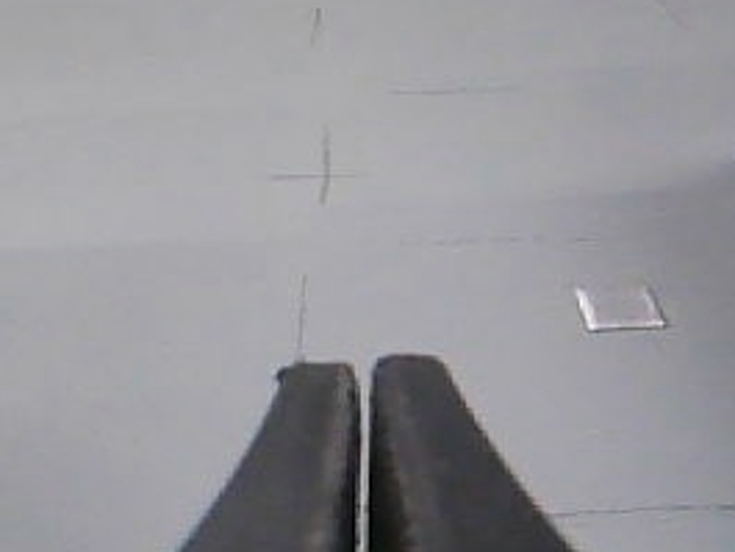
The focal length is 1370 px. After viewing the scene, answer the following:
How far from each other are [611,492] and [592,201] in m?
0.814

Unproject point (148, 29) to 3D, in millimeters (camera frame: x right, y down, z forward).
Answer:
(-550, -616, 3376)

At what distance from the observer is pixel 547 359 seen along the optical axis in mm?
1956

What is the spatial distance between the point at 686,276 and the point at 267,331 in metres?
0.656

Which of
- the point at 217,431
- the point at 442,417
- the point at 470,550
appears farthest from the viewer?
the point at 217,431

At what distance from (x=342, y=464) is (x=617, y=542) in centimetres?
156.8

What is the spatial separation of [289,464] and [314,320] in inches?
77.87

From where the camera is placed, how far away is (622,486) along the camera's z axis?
1.703 meters

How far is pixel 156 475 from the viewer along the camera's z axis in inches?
69.17

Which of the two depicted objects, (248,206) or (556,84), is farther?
(556,84)

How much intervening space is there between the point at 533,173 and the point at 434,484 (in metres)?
2.437

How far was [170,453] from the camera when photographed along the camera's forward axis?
70.71 inches

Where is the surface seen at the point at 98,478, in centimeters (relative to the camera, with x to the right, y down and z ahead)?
(-33.7, 25.1, 175.6)

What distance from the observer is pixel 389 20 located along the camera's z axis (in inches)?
131.24

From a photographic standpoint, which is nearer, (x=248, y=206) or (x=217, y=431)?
(x=217, y=431)

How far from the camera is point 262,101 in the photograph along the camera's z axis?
9.464 feet

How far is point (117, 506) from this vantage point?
171.0 centimetres

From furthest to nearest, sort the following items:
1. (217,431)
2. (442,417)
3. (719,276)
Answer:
(719,276)
(217,431)
(442,417)

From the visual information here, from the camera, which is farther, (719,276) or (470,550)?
(719,276)

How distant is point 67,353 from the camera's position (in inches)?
79.63

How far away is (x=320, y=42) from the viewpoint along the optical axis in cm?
321.1

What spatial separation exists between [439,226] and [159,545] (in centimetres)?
88.5

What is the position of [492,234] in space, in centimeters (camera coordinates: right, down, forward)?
(20.8, -7.0, 230.3)
